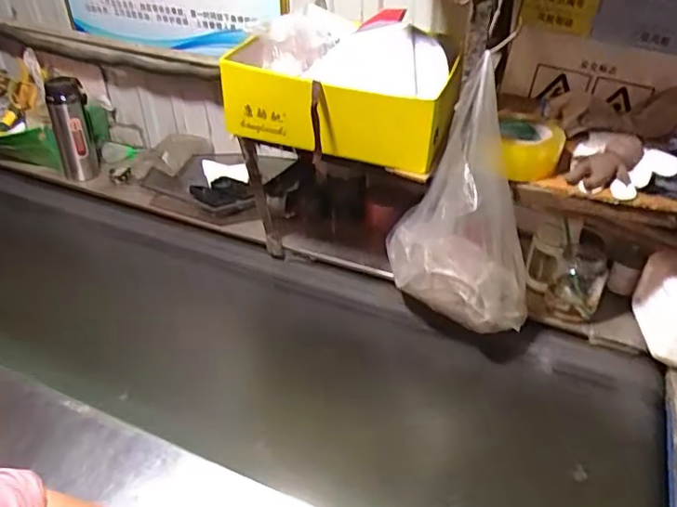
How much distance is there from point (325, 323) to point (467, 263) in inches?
11.02

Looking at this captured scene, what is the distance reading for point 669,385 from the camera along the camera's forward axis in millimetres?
834

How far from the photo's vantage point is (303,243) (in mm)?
1134

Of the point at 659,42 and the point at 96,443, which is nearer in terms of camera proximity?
the point at 96,443

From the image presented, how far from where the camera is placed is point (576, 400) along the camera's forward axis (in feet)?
2.743

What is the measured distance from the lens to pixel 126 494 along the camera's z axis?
669 mm

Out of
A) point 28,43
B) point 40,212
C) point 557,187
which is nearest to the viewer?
point 557,187

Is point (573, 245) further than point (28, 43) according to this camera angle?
No

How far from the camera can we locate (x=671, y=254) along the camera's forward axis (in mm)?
936

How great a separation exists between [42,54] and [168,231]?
58.5 centimetres

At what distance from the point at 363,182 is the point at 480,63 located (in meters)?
0.469

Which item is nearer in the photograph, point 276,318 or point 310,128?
point 310,128

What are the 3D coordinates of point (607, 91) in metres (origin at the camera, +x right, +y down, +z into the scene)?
(0.450, -0.271, 0.939)

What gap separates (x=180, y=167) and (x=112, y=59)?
30.1 centimetres

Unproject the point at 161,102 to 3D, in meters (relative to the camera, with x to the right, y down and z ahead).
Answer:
(-0.421, -0.359, 1.334)

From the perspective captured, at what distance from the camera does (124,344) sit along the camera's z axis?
1.008m

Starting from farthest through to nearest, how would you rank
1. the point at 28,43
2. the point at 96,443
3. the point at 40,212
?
the point at 28,43
the point at 40,212
the point at 96,443

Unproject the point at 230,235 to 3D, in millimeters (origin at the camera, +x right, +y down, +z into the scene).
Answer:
(-225, -38, 1167)

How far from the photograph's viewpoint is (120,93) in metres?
1.370

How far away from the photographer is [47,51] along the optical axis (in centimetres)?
136.4

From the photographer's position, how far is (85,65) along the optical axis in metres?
1.344

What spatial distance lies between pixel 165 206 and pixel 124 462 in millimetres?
620

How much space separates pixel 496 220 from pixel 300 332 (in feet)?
1.236
